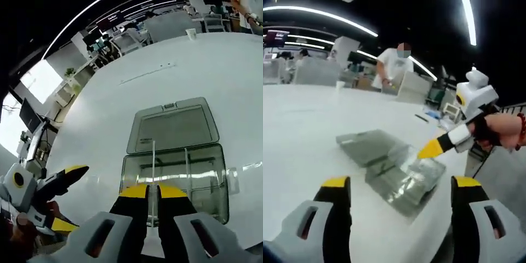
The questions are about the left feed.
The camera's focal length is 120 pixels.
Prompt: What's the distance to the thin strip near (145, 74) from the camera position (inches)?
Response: 17.8 inches

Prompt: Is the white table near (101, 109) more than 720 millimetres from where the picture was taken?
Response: no

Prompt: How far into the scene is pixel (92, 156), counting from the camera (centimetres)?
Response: 33.0 centimetres

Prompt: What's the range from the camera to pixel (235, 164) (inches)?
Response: 5.0 inches

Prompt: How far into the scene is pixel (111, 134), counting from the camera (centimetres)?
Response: 33.6 centimetres

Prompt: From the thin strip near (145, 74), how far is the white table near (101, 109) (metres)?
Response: 0.240 metres

